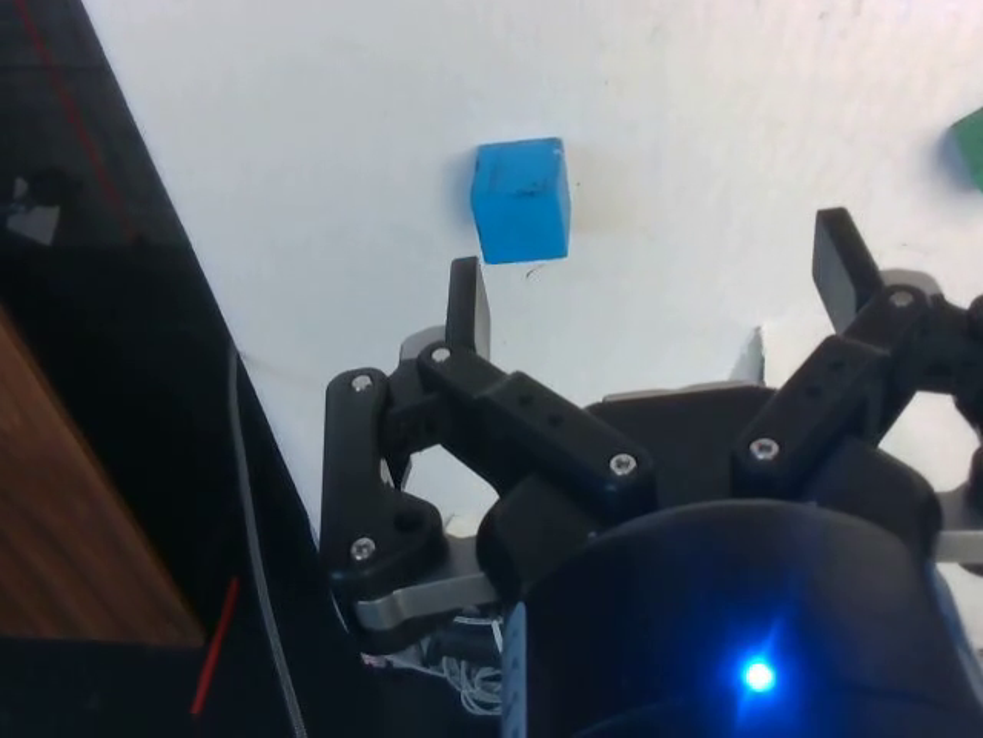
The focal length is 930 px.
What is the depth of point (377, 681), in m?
1.082
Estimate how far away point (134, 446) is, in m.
1.572
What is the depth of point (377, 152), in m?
0.553
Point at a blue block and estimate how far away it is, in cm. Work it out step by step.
Location: (522, 199)
Endpoints: (514, 142), (526, 261)
Span in pixels = √((526 − 514)² + (261 − 142)²) = 120 px
Physical span ≈ 6.8 cm
Distance from the camera = focal length × physical span ÷ span in pixels = 930 × 6.8 ÷ 120 = 52.7 cm
